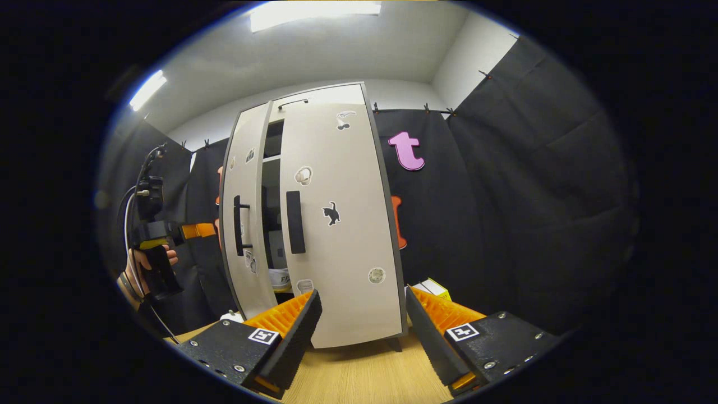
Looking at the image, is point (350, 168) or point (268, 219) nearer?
point (350, 168)

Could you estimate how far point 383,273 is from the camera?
1.349 ft

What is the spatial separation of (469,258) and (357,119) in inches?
38.99

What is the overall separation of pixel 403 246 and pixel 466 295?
57.5cm

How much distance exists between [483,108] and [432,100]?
120.8 cm

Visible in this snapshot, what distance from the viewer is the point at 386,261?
0.420 meters

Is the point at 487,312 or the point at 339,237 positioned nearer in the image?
the point at 339,237

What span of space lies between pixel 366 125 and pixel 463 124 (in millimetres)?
959

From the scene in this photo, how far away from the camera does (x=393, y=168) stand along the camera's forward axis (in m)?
0.989

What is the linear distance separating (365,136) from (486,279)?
43.55 inches

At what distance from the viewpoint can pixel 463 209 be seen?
36.63 inches

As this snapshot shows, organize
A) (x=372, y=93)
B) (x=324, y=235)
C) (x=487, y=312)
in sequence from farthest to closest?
(x=372, y=93) → (x=487, y=312) → (x=324, y=235)

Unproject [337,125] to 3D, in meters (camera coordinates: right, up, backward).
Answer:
(-0.067, 0.276, -0.485)

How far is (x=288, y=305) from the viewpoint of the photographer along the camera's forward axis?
110 mm

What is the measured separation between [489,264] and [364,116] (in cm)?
109.2

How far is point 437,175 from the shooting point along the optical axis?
3.219 feet

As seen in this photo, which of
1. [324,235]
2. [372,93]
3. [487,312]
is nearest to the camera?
[324,235]

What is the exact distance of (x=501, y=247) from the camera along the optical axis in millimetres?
761

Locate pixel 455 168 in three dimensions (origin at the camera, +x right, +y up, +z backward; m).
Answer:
(0.609, 0.276, -0.994)

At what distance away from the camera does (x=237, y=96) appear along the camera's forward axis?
152.8cm

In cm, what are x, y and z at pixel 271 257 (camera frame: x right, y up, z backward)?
(-40.0, -26.5, -71.5)

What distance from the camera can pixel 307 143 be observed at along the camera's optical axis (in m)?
0.449

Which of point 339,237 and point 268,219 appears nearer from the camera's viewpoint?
point 339,237
